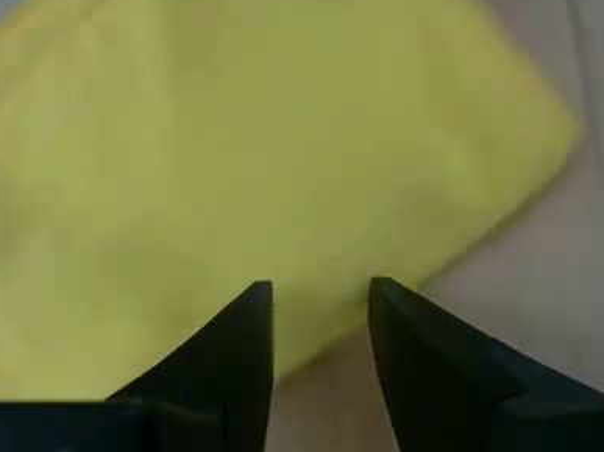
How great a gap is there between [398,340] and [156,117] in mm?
105

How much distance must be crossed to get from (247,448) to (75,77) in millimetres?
146

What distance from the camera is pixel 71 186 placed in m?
0.161

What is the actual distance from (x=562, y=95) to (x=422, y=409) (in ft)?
0.278

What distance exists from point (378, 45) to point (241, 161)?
4.8cm

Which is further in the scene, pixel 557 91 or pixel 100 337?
pixel 100 337

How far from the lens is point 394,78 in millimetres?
131

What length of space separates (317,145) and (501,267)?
2.13 inches

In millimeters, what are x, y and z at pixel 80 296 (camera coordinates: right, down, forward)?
(-68, 22, 151)

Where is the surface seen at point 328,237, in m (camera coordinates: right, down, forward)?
(0.007, 0.003, 0.130)

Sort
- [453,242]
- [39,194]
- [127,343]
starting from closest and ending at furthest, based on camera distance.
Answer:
[453,242]
[127,343]
[39,194]

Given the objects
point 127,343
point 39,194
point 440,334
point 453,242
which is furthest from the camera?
point 39,194

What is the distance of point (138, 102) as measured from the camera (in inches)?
6.17

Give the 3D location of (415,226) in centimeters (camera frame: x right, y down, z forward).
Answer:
(2.7, 0.0, 12.3)

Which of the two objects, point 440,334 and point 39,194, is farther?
point 39,194

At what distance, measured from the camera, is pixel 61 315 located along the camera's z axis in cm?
15.2

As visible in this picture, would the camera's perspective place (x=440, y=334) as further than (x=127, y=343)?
No

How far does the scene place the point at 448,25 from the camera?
0.129 meters

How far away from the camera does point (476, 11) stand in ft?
0.422

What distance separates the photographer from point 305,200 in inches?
5.24

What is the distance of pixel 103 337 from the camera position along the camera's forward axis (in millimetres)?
147

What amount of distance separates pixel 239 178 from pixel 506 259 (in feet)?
0.232

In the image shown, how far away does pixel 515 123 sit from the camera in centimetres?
12.0
